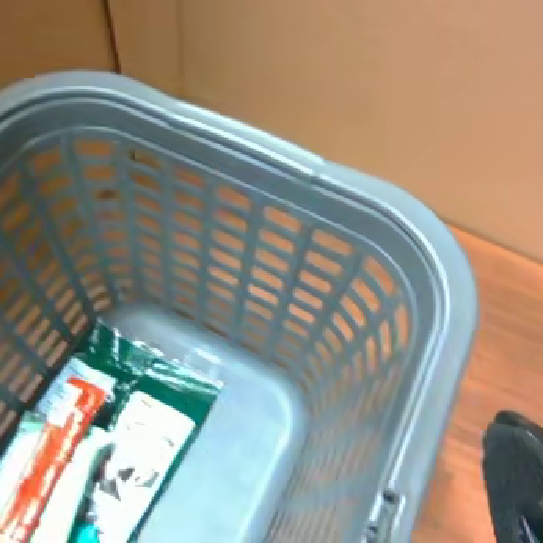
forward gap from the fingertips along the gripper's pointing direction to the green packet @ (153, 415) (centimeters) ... 27.2
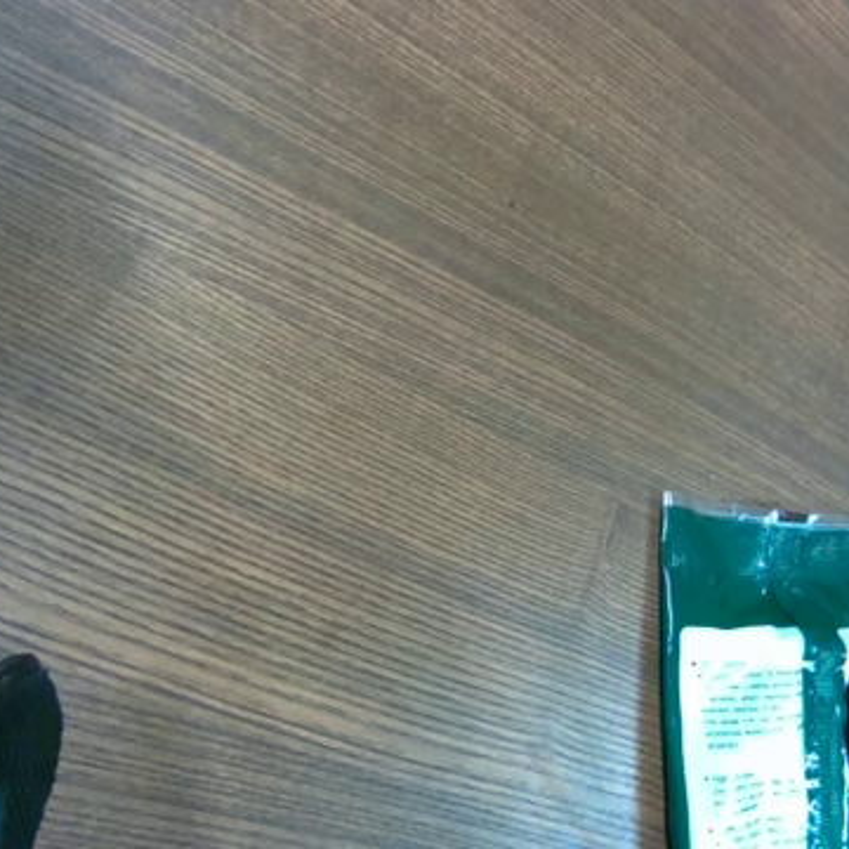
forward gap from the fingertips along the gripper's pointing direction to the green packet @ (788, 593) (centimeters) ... 15.4
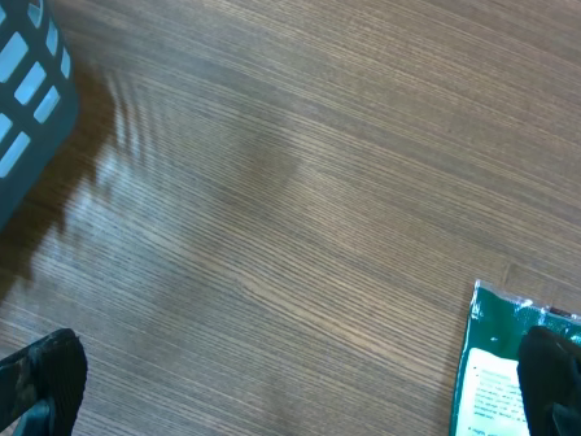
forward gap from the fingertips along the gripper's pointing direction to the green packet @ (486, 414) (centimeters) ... 10.3
